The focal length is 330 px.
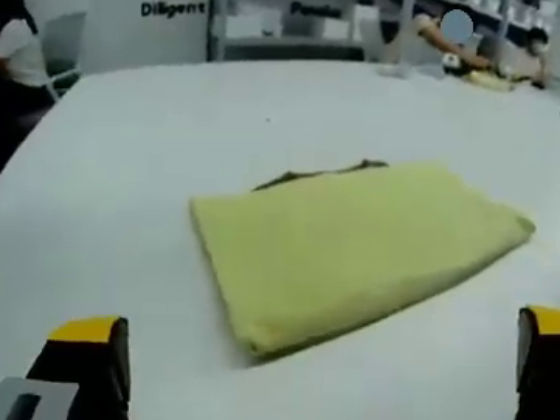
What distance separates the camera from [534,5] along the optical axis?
2.916 meters

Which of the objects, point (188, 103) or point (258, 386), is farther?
point (188, 103)

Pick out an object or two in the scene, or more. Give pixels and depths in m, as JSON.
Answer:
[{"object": "thin dark strip", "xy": [318, 171], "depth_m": 0.444}, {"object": "folded yellow garment", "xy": [354, 248], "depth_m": 0.314}, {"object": "white table", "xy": [100, 199], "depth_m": 0.363}]

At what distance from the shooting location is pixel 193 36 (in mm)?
2368

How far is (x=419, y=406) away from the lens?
7.18 inches

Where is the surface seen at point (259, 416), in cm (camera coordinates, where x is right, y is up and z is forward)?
(-1.7, -13.4, 18.3)

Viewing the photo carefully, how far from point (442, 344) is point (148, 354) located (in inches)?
8.71

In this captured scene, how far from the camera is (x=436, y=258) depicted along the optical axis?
30.1cm

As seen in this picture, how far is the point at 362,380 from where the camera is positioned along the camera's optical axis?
204 mm

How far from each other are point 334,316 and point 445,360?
95 millimetres

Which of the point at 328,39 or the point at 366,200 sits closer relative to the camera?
the point at 366,200

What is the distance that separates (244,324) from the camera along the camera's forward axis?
0.224 meters

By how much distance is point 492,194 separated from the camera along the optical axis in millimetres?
406

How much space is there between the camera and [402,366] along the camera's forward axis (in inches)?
8.30

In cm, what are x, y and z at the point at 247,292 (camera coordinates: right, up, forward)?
(-2.7, -6.7, 26.5)

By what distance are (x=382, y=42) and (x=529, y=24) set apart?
9.208 ft

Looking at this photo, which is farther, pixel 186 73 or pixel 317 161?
pixel 186 73

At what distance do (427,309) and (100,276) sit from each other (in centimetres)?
28.8
